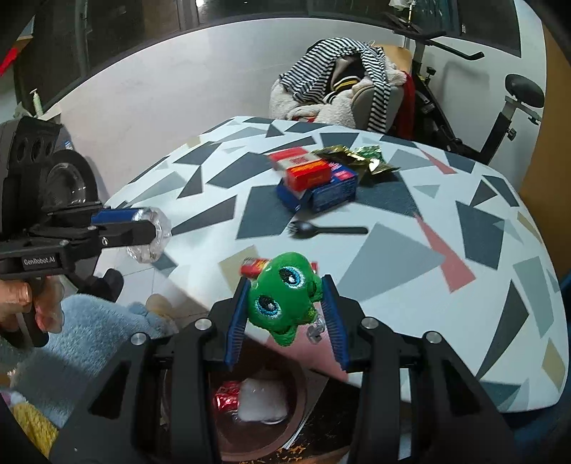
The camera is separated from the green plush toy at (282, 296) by 10.9 cm.
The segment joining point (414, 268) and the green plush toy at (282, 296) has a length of 18.9 cm.
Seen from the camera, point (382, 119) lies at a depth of 69.8 cm.
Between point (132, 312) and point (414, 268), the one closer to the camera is point (414, 268).
